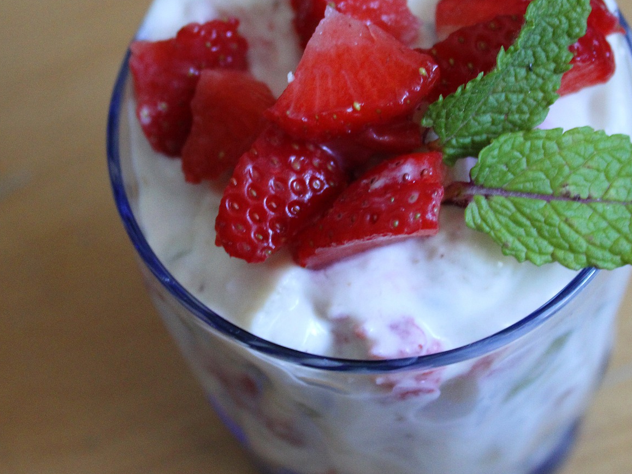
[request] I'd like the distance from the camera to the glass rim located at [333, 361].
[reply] 20.0 cm
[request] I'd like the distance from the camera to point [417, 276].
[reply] 20.8 cm
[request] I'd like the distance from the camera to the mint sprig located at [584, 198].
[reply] 20.3 cm
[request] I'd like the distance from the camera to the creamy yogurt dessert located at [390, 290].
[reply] 20.7 cm
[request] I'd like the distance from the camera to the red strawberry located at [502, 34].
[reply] 20.9 cm
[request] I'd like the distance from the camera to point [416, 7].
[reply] 23.3 cm
